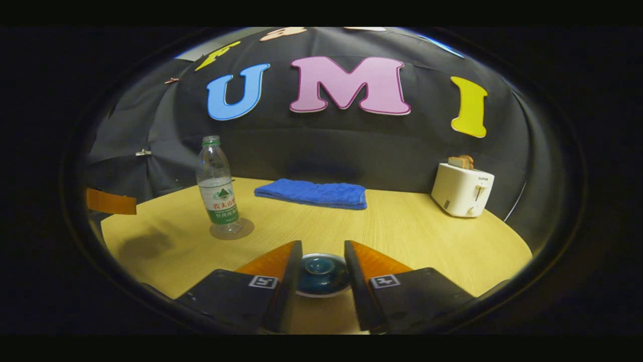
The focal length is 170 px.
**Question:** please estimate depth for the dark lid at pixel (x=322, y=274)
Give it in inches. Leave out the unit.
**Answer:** 5.5

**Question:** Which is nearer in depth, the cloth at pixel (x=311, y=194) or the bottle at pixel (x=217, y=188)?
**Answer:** bottle

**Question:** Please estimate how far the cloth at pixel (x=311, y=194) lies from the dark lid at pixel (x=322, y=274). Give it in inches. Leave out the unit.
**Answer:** 12.9

